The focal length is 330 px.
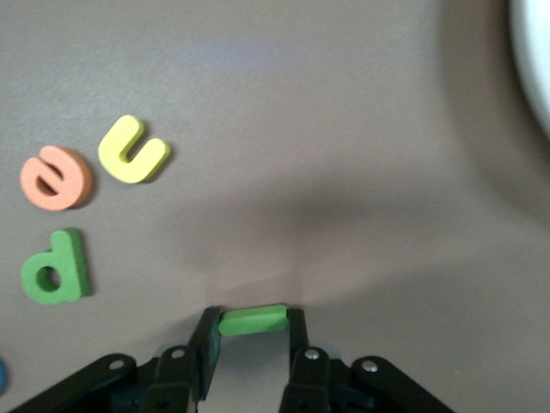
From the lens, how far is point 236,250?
156 mm

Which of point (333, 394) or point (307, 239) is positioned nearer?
point (333, 394)

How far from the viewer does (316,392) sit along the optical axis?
91mm

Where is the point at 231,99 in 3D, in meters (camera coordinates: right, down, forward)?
(-0.020, -0.048, 0.147)

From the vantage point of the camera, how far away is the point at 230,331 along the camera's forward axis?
152mm

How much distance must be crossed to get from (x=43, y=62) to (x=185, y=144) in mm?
69

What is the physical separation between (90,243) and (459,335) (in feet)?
0.61

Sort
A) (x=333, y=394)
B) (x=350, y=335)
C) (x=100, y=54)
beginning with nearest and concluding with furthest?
(x=333, y=394)
(x=100, y=54)
(x=350, y=335)

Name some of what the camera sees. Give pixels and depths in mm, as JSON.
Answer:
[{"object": "beige plate", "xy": [537, 61], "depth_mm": 124}]

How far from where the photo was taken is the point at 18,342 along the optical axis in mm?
156

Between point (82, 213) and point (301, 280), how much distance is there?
0.10 m

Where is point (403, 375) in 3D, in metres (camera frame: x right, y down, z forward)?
(0.040, 0.053, 0.104)

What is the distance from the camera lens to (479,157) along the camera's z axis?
154 millimetres

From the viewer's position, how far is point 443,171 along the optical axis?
0.509ft

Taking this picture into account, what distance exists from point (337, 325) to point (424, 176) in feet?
0.27

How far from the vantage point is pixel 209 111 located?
148 mm

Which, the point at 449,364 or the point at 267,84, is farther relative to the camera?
the point at 449,364

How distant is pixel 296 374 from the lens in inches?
4.16
